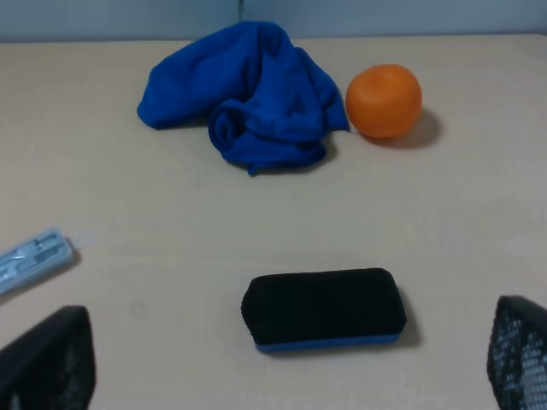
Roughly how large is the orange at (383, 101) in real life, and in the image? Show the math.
Physical size ≈ 7.2 cm
Edge pixels: (346, 101), (421, 101)
Size in pixels = 421 - 346 = 75 px
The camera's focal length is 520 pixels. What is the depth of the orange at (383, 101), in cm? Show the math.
Distance from the camera = focal length × physical size / size in pixels = 520 × 7.2 / 75 = 49.9 cm
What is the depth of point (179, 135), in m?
0.549
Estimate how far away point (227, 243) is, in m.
0.460
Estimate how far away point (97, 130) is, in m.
0.553
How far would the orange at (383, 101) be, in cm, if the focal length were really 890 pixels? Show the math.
Distance from the camera = focal length × physical size / size in pixels = 890 × 7.2 / 75 = 85.4 cm
